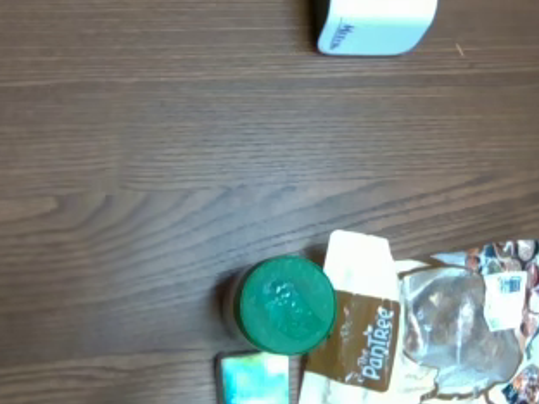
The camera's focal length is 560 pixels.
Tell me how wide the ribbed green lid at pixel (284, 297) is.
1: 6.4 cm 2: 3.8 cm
1: 6.4 cm
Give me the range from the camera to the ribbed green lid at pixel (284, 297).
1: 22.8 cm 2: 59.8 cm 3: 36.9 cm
3: 36.9 cm
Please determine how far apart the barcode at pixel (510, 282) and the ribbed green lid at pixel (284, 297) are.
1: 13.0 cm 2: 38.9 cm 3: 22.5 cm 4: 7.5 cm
3: 22.5 cm
